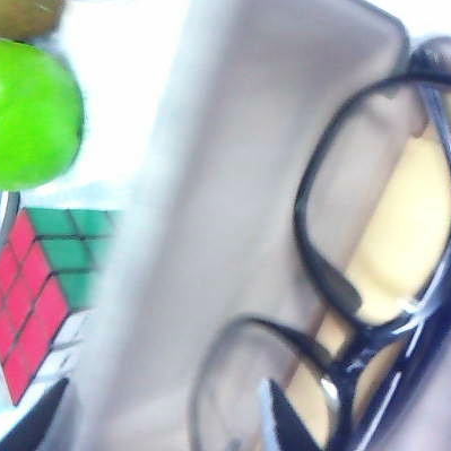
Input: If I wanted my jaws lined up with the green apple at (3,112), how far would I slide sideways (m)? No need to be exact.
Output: left: 0.09 m
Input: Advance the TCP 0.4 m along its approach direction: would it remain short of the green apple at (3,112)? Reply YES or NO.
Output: NO
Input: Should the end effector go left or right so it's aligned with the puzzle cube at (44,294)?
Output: left
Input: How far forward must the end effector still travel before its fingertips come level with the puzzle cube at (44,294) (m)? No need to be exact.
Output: around 0.08 m
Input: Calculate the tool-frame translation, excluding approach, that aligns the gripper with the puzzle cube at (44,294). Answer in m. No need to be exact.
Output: left: 0.05 m / down: 0.05 m
